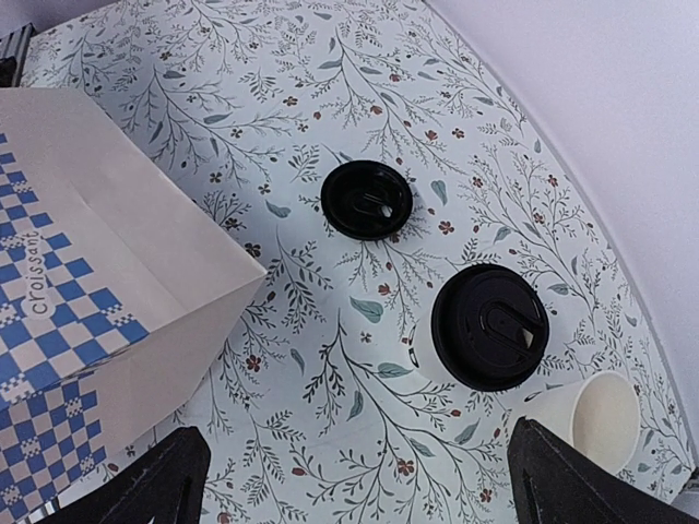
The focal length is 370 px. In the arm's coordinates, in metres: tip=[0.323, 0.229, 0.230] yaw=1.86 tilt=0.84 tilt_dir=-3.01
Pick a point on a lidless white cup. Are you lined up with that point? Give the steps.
Lidless white cup: pixel (593, 414)
Where the gripper would land if lowered straight down: (311, 418)
Offset right in the image ≈ 0.227 m
Offset up in the image ≈ -0.019 m
Image right, in the arm's axes = (cos(yaw), sin(yaw)) = (cos(1.86), sin(1.86)) = (-0.285, 0.958)
Image up, in the arm's axes = (-sin(yaw), cos(yaw)) = (-0.958, -0.285)
Move = offset right × image right + offset up × image up = 0.227 × (-0.285, 0.958) + (-0.019) × (-0.958, -0.285) = (-0.046, 0.223) m
Goal = tip + move = (0.323, 0.229) + (-0.046, 0.223) = (0.277, 0.452) m
Distance to move = √((-0.046)² + 0.223²) = 0.228 m
Lined up (within 0.02 m)? 0.228 ≥ 0.02, so no
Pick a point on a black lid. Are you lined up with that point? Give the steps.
Black lid: pixel (365, 195)
Where the gripper would land if lowered straight down: (311, 418)
Offset right in the image ≈ 0.052 m
Offset up in the image ≈ 0.214 m
Image right, in the arm's axes = (cos(yaw), sin(yaw)) = (cos(1.86), sin(1.86)) = (-0.285, 0.958)
Image up, in the arm's axes = (-sin(yaw), cos(yaw)) = (-0.958, -0.285)
Move = offset right × image right + offset up × image up = 0.052 × (-0.285, 0.958) + 0.214 × (-0.958, -0.285) = (-0.220, -0.011) m
Goal = tip + move = (0.323, 0.229) + (-0.220, -0.011) = (0.103, 0.218) m
Distance to move = √((-0.220)² + (-0.011)²) = 0.220 m
Lined up (within 0.02 m)? 0.220 ≥ 0.02, so no
